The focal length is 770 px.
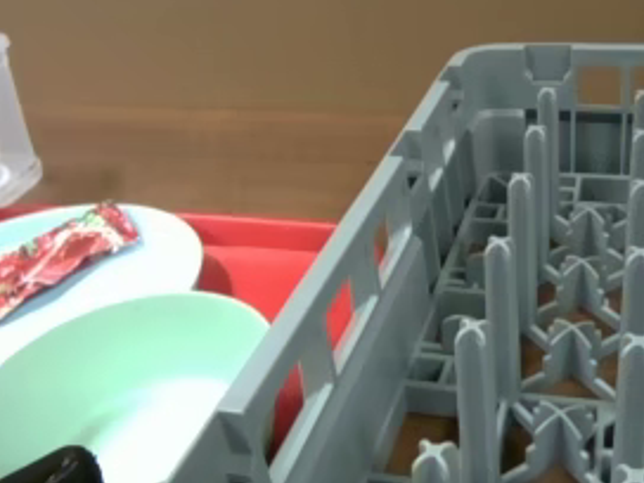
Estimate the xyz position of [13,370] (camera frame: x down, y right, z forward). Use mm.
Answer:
(52, -123, 344)

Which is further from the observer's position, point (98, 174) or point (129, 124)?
point (129, 124)

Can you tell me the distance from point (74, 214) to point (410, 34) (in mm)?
284

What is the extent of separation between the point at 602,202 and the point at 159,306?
25.3 centimetres

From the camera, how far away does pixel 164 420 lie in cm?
36.2

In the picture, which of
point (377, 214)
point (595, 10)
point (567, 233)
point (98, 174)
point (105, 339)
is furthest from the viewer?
point (98, 174)

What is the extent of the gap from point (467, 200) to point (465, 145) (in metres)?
0.033

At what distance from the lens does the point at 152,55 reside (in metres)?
0.710

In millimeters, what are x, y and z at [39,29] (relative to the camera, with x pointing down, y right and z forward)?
(-191, -248, 740)

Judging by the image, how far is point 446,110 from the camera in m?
0.406

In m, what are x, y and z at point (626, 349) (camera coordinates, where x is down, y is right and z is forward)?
(0.038, 0.105, 0.255)

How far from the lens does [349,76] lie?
0.649 meters

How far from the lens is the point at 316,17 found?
2.075 feet

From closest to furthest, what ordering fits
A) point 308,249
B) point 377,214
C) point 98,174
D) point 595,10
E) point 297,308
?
point 297,308
point 377,214
point 308,249
point 595,10
point 98,174

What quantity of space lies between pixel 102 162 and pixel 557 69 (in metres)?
0.366

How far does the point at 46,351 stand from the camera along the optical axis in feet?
1.165

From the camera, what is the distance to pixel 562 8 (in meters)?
0.553

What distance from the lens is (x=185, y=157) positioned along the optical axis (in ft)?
2.049

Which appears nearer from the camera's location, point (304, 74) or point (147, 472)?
point (147, 472)

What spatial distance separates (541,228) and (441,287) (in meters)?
0.060

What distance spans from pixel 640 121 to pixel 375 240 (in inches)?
7.45

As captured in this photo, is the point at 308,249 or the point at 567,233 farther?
the point at 308,249

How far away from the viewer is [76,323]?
361 millimetres
